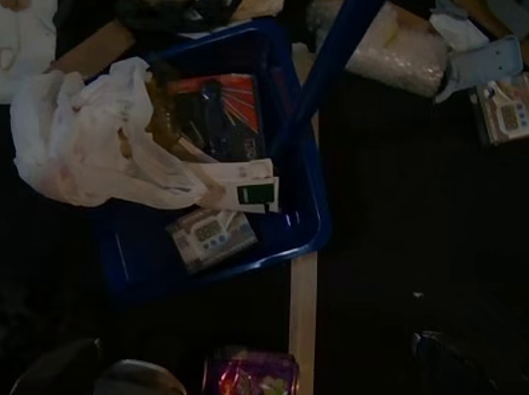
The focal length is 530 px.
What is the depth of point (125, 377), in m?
0.304
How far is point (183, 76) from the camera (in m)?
0.610
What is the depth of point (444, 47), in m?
0.614
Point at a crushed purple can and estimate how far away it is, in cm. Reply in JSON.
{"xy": [243, 377], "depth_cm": 58.6}
